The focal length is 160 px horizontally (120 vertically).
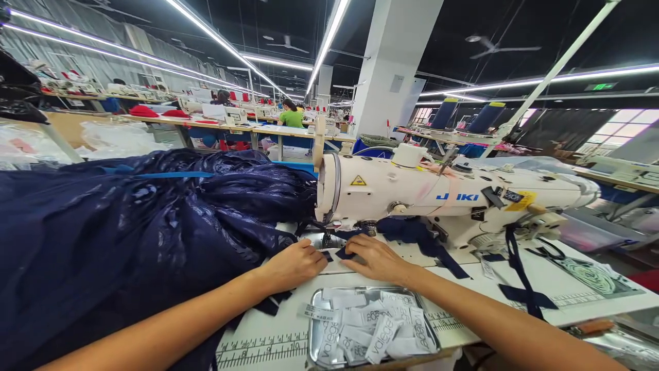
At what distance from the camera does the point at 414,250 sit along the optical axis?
36.4cm

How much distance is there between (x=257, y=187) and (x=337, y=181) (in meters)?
0.21

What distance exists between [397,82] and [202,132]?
255.9 centimetres

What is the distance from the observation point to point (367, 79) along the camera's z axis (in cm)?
220.8

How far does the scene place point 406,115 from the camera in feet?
8.81

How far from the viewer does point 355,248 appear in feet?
0.97

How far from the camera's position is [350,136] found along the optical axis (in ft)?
6.68

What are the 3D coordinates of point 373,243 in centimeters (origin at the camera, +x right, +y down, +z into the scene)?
(6.5, 13.7, 29.2)

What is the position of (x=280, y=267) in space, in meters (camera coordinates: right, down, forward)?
(-0.082, 0.155, 0.232)

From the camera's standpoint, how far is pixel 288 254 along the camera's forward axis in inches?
9.75

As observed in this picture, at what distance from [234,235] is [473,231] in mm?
422

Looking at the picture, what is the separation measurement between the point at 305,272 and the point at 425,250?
0.908 ft

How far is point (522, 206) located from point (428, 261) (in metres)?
0.21

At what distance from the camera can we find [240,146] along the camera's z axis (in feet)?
9.32

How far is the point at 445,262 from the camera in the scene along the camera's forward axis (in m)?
0.34

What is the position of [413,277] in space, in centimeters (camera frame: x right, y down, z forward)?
(11.1, 18.0, 24.1)

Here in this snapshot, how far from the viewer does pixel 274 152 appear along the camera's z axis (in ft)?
8.33

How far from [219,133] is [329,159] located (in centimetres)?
215.2
